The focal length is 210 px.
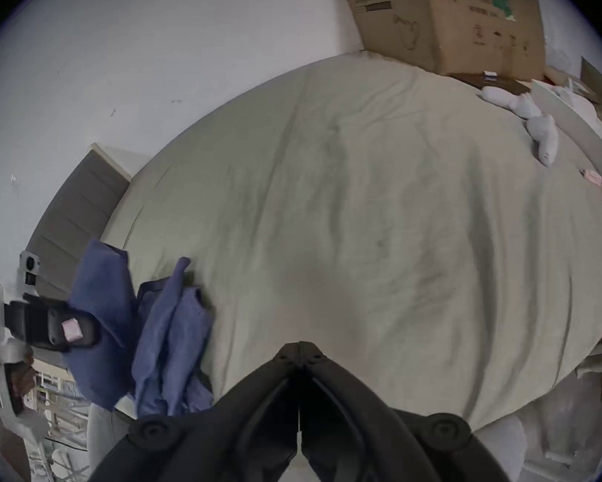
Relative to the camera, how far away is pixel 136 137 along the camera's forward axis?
0.870 m

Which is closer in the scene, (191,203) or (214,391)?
(214,391)

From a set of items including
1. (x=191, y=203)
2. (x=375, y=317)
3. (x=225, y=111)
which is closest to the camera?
(x=375, y=317)

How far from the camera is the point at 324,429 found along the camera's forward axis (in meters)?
0.059

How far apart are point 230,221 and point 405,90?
1.394ft

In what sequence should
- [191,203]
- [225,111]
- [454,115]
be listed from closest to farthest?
[454,115] → [191,203] → [225,111]

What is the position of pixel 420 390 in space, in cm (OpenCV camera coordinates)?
(8.7, 10.5, 10.9)

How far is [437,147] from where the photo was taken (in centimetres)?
22.3

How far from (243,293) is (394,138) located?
0.282m

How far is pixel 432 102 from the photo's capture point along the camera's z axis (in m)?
0.282

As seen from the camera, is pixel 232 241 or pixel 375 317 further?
pixel 232 241

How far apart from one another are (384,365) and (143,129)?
138.1cm

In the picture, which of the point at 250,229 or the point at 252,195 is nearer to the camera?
the point at 250,229

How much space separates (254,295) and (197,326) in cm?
7.2

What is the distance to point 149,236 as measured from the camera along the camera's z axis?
0.393 metres

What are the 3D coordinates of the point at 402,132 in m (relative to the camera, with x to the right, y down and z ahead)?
(0.146, -0.161, 0.260)

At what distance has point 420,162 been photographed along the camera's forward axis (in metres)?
0.219

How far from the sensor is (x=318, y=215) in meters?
0.231

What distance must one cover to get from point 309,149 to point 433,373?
32.0 cm

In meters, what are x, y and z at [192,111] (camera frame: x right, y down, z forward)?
(-0.545, -0.676, 0.862)

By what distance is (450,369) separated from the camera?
108 millimetres

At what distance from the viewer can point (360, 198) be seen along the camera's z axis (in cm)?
22.3

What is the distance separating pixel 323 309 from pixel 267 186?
0.196 meters
